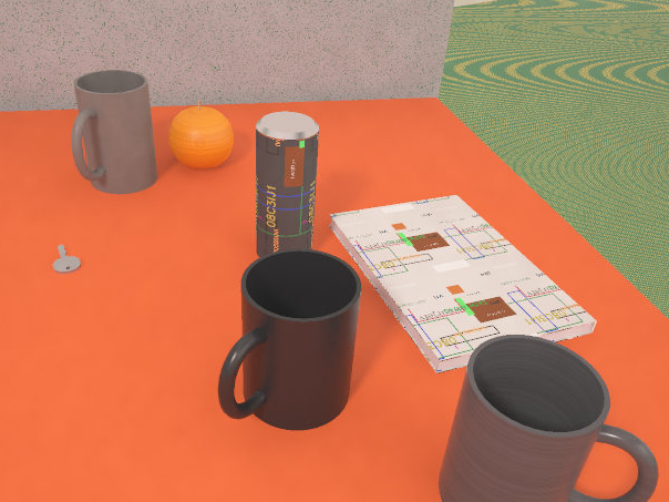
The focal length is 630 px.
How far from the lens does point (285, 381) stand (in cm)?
40.3

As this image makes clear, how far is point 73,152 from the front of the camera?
2.003 feet

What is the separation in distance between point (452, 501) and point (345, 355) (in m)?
0.109

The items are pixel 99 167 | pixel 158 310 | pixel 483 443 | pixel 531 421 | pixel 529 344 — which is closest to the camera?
pixel 483 443

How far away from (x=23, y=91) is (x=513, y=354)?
75.0 centimetres

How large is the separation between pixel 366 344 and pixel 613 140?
7.871 feet

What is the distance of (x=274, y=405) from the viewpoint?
418mm

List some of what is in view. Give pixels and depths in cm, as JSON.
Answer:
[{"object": "mug", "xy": [523, 462], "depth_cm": 32.5}, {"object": "book", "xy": [454, 278], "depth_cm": 56.4}, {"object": "can", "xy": [285, 182], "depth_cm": 52.9}]

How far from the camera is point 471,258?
593mm

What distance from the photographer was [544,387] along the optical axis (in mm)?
386

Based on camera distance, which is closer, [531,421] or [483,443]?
[483,443]

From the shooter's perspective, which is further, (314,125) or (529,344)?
(314,125)

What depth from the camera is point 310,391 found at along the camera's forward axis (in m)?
0.409

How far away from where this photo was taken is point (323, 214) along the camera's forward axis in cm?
66.8

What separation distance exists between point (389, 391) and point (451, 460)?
99 mm

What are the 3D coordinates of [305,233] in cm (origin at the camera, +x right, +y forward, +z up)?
(-2.6, 56.7, 1.6)

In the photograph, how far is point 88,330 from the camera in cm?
49.6

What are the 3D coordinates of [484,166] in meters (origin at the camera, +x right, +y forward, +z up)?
(0.188, 0.791, 0.105)
